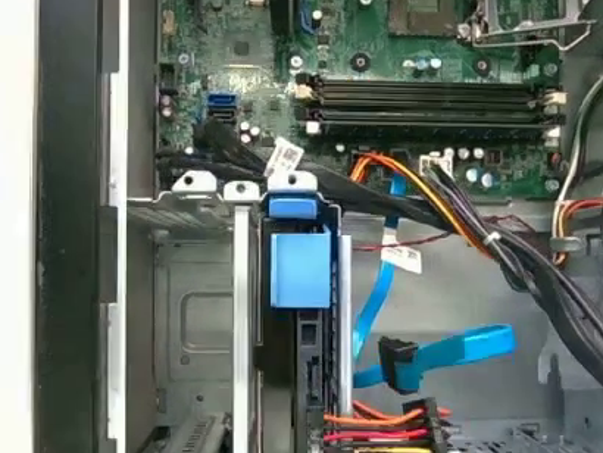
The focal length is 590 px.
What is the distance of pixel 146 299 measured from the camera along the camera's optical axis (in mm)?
308

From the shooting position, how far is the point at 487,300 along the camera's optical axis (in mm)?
337

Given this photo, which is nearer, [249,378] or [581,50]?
[249,378]

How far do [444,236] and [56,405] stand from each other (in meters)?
0.24

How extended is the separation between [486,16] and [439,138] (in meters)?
0.07

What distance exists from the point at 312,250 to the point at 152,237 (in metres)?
0.16

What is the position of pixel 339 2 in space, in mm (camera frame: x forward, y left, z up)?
(328, -21, 124)

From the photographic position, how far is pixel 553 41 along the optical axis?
331 mm

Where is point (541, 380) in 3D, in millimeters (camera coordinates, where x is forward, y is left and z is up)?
(324, -137, -88)

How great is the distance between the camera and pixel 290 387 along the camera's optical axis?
0.603 feet

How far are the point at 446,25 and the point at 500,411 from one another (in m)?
0.22

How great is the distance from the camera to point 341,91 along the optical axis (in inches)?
12.36

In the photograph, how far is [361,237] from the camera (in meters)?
0.33

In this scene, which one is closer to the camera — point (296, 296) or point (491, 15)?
point (296, 296)

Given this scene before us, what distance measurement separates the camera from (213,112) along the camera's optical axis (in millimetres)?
318

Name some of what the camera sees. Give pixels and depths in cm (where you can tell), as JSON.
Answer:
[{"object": "disk", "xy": [297, 381]}, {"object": "drive cage", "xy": [199, 381], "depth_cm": 32.4}]

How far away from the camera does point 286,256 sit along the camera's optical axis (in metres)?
0.18
